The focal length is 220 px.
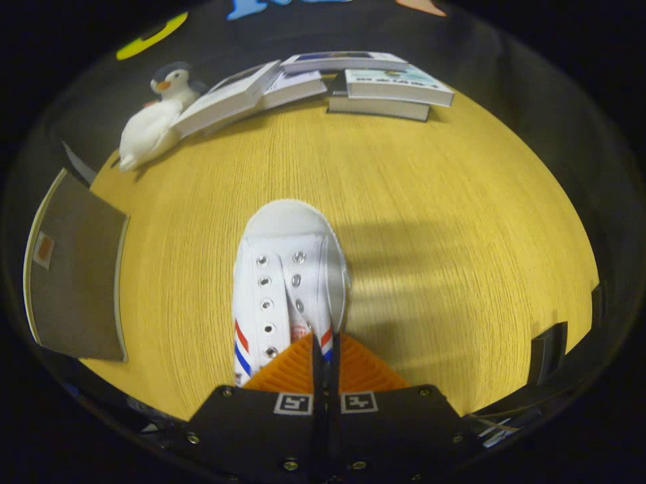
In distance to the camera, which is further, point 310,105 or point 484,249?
point 310,105

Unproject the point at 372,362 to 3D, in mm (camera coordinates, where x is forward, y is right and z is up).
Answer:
(99, 26, -73)

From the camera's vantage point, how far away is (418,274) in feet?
0.62

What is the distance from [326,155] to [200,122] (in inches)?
9.30

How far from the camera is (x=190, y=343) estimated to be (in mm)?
181

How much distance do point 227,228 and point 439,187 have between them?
252mm

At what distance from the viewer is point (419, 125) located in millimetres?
281

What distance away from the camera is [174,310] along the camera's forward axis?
0.652 ft

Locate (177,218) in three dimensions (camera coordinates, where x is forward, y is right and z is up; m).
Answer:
(0.257, -0.201, 0.040)

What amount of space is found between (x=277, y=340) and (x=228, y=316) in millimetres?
89

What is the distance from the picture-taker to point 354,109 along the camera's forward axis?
30.1 centimetres

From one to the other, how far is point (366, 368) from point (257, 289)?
0.314ft

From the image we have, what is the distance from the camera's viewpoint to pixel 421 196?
0.22m

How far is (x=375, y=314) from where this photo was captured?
0.18 m

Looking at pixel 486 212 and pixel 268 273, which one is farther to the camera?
pixel 486 212

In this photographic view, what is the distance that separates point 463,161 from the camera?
0.790 feet

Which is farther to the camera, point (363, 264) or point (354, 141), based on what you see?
point (354, 141)

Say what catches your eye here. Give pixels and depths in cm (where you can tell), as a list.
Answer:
- storage box (74,275)
- white canvas shoe (286,269): 15.5 cm
- wooden table (441,202): 21.8 cm
- open book (245,95): 24.3 cm
- plush penguin (155,117)
